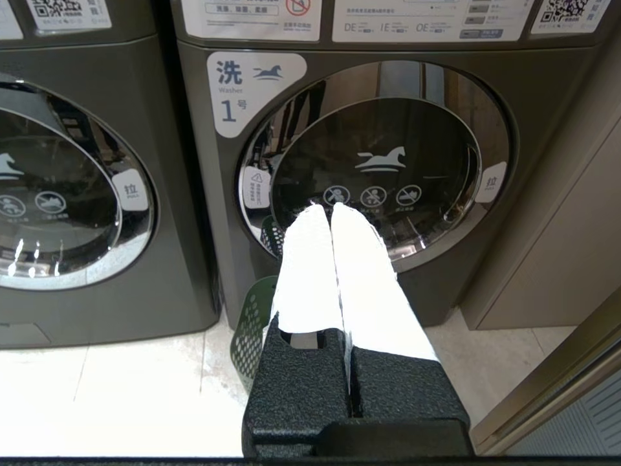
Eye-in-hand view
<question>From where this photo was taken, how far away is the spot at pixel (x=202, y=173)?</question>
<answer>80.7 cm</answer>
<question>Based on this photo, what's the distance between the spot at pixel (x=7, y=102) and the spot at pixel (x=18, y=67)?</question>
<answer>7.6 cm</answer>
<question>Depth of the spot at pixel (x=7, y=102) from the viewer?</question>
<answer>64.2 cm</answer>
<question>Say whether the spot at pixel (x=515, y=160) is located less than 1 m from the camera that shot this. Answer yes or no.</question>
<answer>Yes</answer>
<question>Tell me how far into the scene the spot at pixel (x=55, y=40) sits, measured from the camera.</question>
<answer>58.2 cm</answer>
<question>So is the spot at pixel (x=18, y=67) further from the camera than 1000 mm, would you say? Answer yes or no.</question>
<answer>No</answer>
